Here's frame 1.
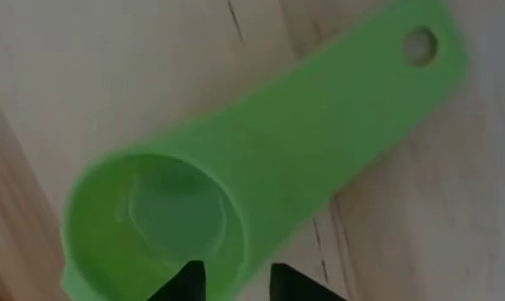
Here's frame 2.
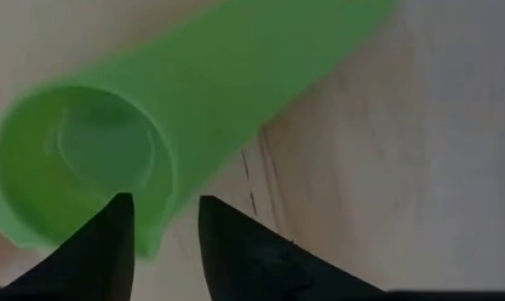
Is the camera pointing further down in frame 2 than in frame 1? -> yes
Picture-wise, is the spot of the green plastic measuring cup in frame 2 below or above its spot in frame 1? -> above
